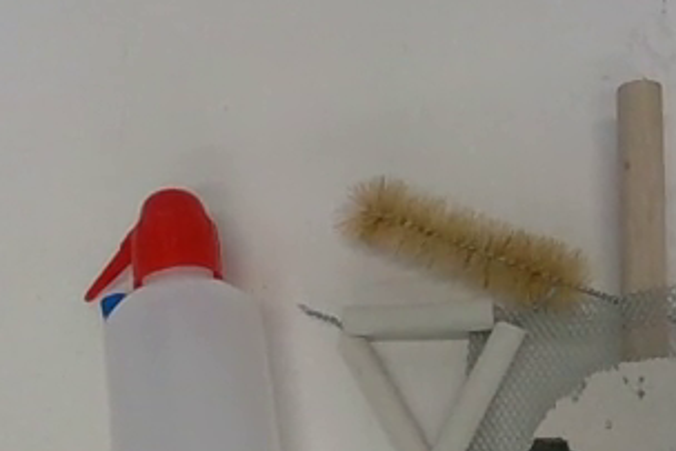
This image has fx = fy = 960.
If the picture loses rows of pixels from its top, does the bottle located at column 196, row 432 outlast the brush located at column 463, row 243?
yes
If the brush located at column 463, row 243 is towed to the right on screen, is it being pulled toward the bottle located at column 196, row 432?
no
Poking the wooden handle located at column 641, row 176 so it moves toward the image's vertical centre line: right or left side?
right
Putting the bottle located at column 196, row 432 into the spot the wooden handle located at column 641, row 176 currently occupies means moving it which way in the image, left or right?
right
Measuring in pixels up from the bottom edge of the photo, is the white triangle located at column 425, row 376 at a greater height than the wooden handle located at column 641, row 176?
no
